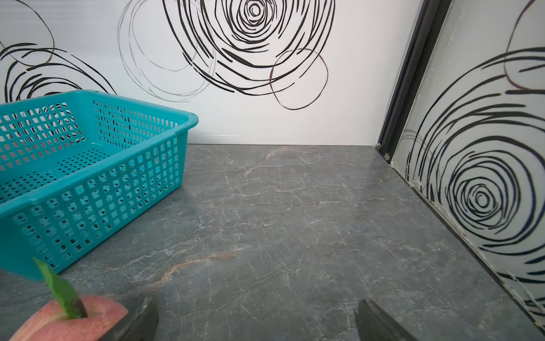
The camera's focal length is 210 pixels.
pixel column 498, row 313 camera range (millimetres): 209
pixel column 301, row 251 camera range (millimetres): 250
pixel column 469, row 57 camera range (millimetres): 340
pixel column 427, row 122 camera range (millimetres): 417
pixel column 118, row 47 camera range (millimetres): 410
pixel column 118, row 98 camera range (millimetres): 365
range to pixel column 245, row 95 (millimetres): 465
